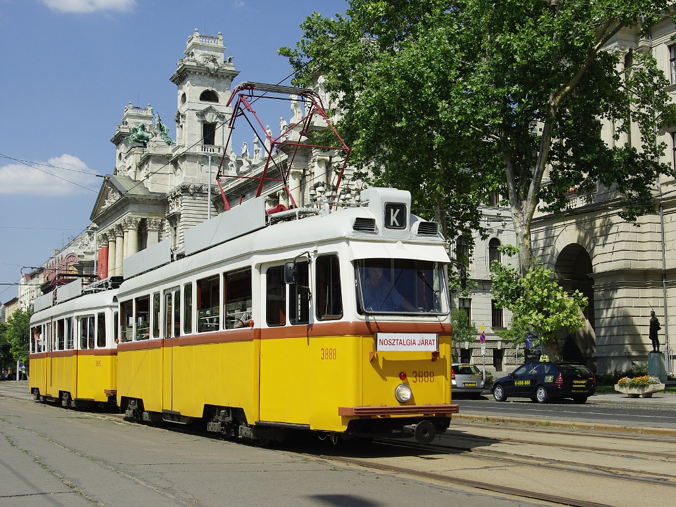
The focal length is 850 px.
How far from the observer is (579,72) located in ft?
95.7

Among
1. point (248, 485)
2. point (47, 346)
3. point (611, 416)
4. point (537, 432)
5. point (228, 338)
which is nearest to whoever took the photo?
point (248, 485)

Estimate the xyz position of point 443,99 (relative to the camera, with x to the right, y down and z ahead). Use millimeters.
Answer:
(3696, -5411, 29922)

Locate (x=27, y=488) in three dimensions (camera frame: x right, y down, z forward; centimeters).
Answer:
(-321, 243, 882)

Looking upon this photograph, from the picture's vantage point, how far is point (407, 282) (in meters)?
11.6

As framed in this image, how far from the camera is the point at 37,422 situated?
19219mm

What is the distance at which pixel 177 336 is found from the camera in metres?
15.7

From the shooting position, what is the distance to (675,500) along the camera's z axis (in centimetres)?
826

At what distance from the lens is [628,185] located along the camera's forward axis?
32.9m

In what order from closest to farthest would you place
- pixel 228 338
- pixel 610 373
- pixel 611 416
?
1. pixel 228 338
2. pixel 611 416
3. pixel 610 373

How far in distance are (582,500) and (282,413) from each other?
4.98 m

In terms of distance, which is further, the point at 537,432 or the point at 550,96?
the point at 550,96

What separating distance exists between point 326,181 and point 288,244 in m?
44.5

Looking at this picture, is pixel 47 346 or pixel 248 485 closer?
pixel 248 485

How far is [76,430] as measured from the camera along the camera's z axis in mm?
16719

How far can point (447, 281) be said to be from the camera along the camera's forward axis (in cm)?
1188

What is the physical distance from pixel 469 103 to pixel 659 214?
16.4m

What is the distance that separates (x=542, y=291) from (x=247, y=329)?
18.4 metres

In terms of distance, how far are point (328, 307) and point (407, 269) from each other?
121 centimetres

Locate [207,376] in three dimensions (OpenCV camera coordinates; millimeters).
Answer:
(-2175, 2054, 14219)

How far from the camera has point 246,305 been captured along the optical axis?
1288 cm

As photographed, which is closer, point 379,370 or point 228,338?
point 379,370

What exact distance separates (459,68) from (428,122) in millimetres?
2218
